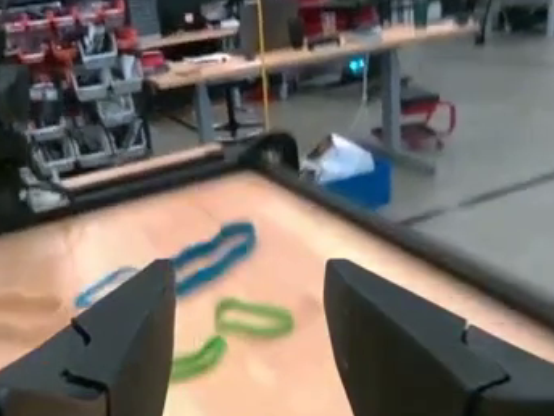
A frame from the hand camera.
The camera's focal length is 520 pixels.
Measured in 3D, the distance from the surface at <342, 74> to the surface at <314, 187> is 430 cm.
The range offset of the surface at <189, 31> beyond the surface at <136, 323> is 453 cm.
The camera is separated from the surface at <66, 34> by 205 cm.
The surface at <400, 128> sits 346 cm from the camera.
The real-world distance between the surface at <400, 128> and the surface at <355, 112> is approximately 65 cm.
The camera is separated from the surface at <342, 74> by 479 cm.
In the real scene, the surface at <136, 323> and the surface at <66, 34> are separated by 228 cm, point to point.
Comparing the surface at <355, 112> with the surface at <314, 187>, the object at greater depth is the surface at <355, 112>.
